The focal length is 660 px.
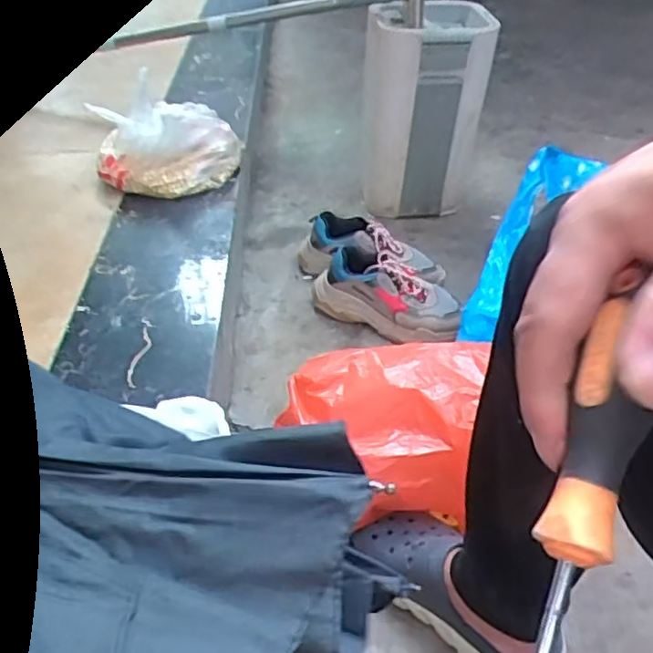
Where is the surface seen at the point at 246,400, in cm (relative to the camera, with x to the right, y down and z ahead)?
(-12.9, 12.0, 106.3)

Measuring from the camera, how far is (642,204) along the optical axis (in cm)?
20.3

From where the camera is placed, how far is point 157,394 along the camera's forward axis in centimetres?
83.0

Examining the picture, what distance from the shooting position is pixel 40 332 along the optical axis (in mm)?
980

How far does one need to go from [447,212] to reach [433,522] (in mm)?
923

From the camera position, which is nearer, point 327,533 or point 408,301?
point 327,533

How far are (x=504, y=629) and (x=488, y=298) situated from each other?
506 mm

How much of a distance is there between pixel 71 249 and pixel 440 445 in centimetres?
77.5

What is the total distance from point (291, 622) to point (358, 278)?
1008 millimetres

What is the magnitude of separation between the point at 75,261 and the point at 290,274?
17.11 inches

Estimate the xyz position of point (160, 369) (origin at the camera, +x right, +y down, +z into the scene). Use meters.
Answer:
(-0.221, 0.058, 0.874)

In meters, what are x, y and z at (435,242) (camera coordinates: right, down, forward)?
(0.239, -0.185, 1.439)

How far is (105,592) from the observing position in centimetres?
16.2

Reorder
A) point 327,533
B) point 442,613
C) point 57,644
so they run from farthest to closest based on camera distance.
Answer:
point 442,613, point 327,533, point 57,644

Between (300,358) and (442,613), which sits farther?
(300,358)

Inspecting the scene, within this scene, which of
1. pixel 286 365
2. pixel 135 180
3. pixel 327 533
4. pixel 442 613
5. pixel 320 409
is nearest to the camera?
pixel 327 533

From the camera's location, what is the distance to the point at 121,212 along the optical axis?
1276 millimetres

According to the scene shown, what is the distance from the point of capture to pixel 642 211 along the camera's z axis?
0.20 m

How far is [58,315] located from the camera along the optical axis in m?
0.99

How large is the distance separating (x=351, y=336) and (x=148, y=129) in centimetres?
62.2

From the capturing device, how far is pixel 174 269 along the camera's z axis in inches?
42.33

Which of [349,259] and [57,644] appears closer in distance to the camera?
[57,644]

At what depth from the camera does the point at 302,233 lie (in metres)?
1.49
